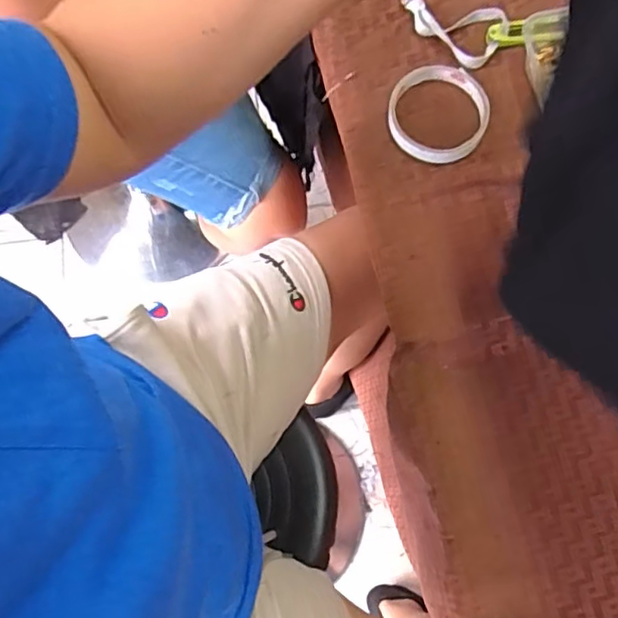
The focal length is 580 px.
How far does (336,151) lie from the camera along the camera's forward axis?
68.6cm

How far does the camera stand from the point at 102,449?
305 mm

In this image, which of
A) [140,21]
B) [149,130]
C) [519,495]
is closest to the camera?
[140,21]

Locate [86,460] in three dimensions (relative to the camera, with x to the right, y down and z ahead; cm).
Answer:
(-11.1, 8.0, 29.7)

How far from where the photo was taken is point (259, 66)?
34.5 centimetres

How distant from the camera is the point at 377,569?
98.4 centimetres

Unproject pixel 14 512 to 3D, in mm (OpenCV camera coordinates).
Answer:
(-127, 92, 255)

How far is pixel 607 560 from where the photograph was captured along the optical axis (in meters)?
0.41

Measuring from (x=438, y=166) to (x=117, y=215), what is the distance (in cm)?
86.5

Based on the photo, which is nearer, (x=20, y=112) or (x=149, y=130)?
(x=20, y=112)

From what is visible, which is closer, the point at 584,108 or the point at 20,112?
the point at 20,112

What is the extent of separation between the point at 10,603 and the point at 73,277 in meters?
1.13

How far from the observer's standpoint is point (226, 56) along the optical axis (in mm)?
332

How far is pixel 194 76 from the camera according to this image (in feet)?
1.12

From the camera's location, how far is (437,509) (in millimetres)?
436

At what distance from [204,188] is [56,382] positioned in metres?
0.49

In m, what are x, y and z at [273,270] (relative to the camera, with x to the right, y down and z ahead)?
(-0.033, -0.032, 0.624)

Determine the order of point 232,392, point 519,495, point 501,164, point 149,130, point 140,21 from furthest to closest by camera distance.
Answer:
point 232,392 → point 501,164 → point 519,495 → point 149,130 → point 140,21

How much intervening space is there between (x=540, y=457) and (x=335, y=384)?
1.800 ft

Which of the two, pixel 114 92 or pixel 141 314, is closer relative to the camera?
pixel 114 92

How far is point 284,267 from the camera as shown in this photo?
0.63m

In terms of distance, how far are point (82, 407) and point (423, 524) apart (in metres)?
0.32

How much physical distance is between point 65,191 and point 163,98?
0.286 feet
